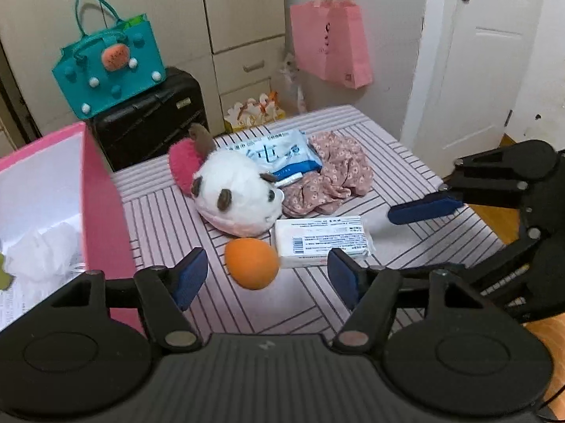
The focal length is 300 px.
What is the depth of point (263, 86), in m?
1.267
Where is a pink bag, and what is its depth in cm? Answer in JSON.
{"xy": [328, 30], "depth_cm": 83.5}
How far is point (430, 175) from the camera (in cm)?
32.6
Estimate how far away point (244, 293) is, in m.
0.237
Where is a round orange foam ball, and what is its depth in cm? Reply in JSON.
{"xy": [251, 261], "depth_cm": 22.3}
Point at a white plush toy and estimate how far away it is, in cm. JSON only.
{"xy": [238, 198], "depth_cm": 23.1}
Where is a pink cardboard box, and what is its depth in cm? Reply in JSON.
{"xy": [56, 179], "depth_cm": 26.0}
